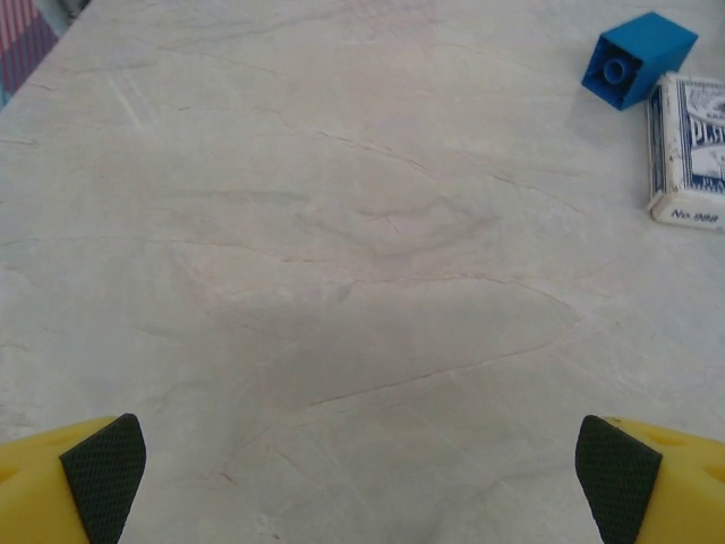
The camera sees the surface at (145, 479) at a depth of 16.8 centimeters.
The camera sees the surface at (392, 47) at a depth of 30.6 centimeters.
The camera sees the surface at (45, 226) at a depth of 24.2 centimeters.
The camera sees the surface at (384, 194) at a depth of 23.4 centimeters.
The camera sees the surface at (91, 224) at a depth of 24.0 centimeters.
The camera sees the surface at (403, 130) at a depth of 25.9 centimeters.
